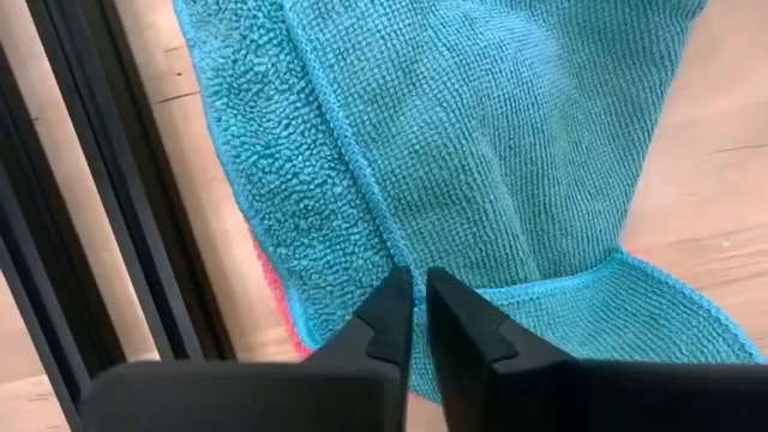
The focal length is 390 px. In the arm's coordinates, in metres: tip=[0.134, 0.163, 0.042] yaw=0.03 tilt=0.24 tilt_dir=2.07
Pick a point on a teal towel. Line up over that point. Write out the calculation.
Teal towel: pixel (481, 143)
Where the gripper would land: (426, 250)
Gap right in the picture ≈ 0.018 m
Gap up in the picture ≈ 0.040 m
Picture right, in the arm's axes = (cos(yaw), sin(yaw)) = (cos(0.03), sin(0.03)) = (1.000, 0.030)
Picture up, in the arm's axes = (-sin(yaw), cos(yaw)) = (-0.030, 1.000)
Move = gap right × picture right + gap up × picture up = 0.018 × (1.000, 0.030) + 0.040 × (-0.030, 1.000) = (0.017, 0.041) m
Target = tip + move = (0.134, 0.163) + (0.017, 0.041) = (0.151, 0.204) m
Length of the move = √(0.017² + 0.041²) = 0.044 m
Lined up before the move (within 0.02 m)? 0.044 ≥ 0.02, so no
